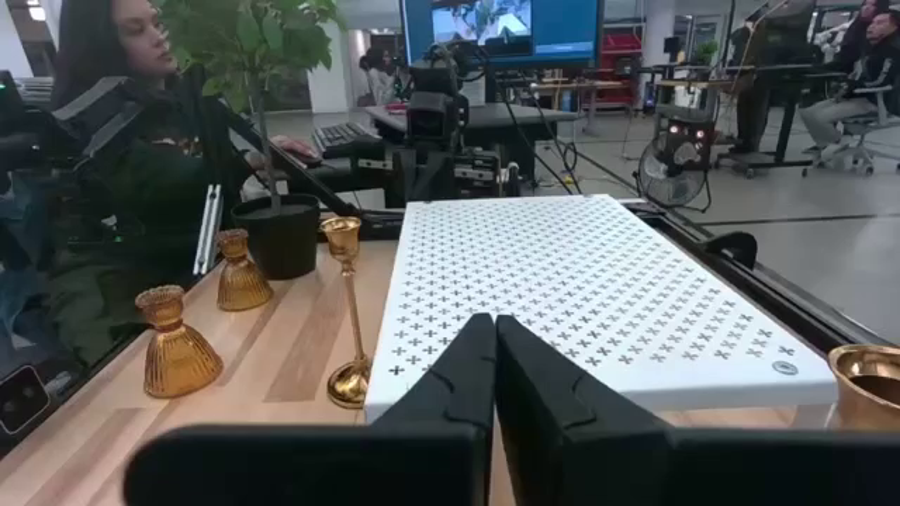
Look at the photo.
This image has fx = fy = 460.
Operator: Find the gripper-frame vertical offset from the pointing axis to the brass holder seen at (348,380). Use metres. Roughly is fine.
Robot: Down 0.20 metres.
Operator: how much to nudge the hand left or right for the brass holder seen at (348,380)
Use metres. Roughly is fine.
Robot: Left 0.10 metres.
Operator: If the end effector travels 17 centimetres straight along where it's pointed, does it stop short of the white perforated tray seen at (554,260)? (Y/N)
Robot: Y.
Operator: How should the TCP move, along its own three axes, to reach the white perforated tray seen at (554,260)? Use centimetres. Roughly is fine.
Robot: Right 7 centimetres, down 6 centimetres, forward 21 centimetres.
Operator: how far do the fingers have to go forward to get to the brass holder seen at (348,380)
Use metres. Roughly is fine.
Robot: Approx. 0.25 metres.
